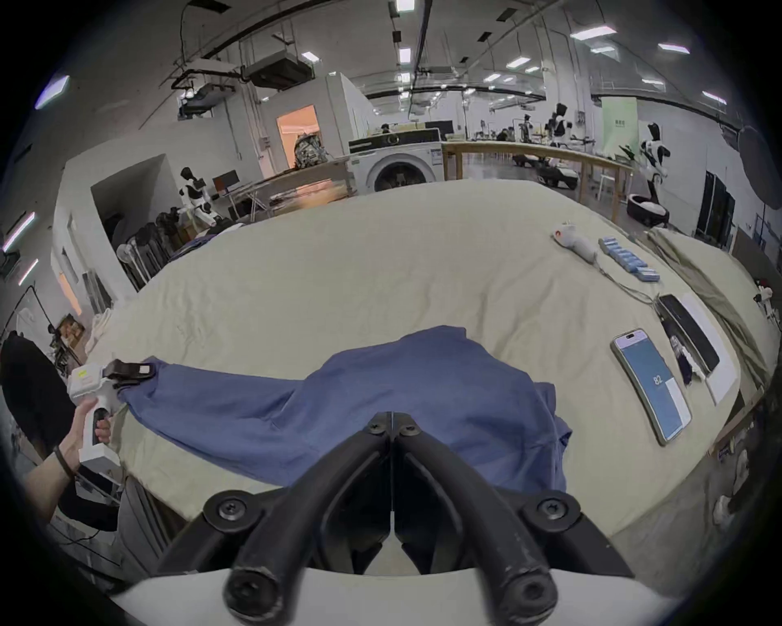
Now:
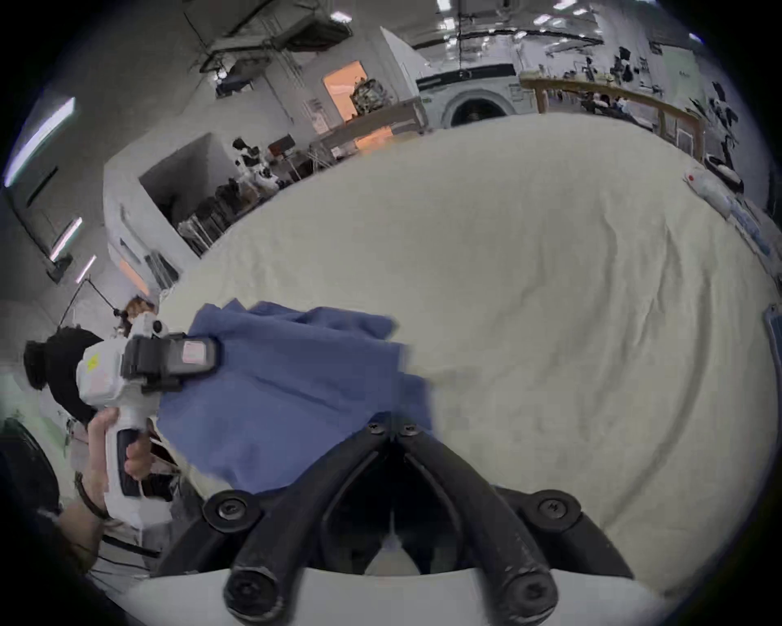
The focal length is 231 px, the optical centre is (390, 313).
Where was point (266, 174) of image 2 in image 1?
[207, 209]
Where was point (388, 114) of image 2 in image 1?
[322, 171]
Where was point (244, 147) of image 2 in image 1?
[191, 177]
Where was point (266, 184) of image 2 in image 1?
[205, 219]
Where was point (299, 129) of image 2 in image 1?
[245, 166]
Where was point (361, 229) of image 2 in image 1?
[266, 297]
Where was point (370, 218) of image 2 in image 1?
[274, 288]
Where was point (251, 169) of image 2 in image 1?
[193, 202]
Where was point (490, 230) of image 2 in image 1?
[342, 306]
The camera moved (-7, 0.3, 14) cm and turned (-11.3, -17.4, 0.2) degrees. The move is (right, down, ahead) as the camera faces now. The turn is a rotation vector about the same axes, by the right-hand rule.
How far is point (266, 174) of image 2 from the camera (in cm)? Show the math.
Same point in image 1: (207, 209)
Lens distortion: too large to triangulate
Depth by eye ≈ 312.1 cm
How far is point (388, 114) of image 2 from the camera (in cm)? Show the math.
Same point in image 1: (322, 171)
Lens distortion: too large to triangulate
Depth by eye ≈ 114.8 cm
